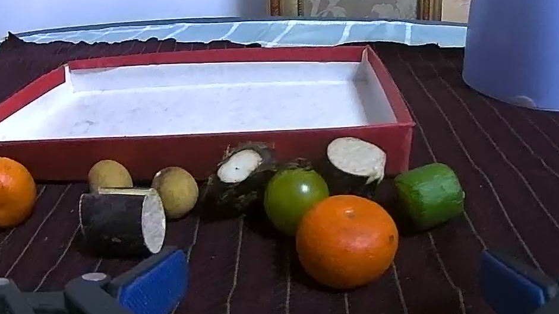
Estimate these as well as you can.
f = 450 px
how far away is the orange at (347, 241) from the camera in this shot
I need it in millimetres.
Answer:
Depth: 170 millimetres.
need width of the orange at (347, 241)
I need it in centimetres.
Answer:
About 4.3 centimetres across.
